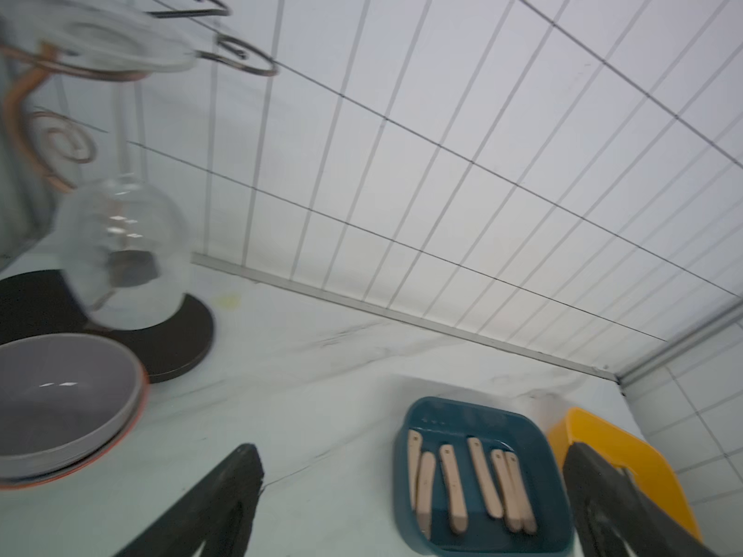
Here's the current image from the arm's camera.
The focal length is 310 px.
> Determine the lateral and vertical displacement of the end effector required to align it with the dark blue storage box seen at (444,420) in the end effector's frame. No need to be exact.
You'd move 0.06 m to the right and 0.31 m down.
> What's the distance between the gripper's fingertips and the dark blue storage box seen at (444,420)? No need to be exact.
That's about 0.42 m.
